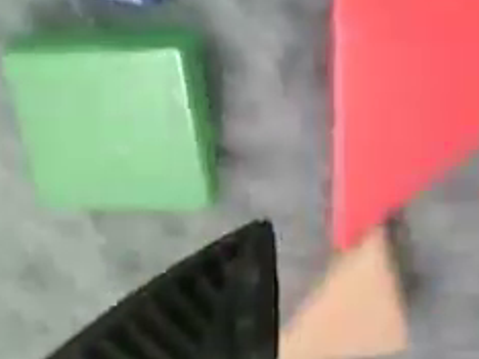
Query: To carry the red triangle at x=463, y=7 over to the green square at x=113, y=113, should the arm head toward the right side of the frame?
Result: no
Query: Suppose the red triangle at x=463, y=7 is dragged straight away from the green square at x=113, y=113. Which way does it move in the camera's view, right or left?
Result: right
Query: If paint floods the photo upward from the bottom, does the red triangle at x=463, y=7 stay clear of it longer than the green square at x=113, y=113?
Result: yes
